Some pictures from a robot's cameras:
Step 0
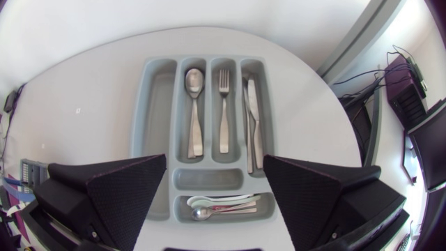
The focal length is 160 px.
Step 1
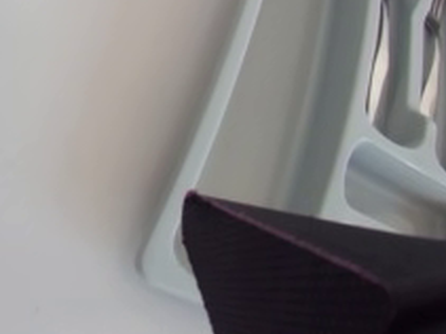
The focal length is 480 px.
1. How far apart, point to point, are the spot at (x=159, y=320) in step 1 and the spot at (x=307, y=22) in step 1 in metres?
About 0.231 m
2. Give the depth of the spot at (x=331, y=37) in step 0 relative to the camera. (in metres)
About 0.512 m
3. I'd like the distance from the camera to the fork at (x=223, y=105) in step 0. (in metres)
About 0.335 m
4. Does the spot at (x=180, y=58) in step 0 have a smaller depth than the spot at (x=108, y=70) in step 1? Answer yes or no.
No
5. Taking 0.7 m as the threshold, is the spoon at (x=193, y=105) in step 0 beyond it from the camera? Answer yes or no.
No
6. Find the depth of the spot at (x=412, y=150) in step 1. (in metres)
About 0.296 m
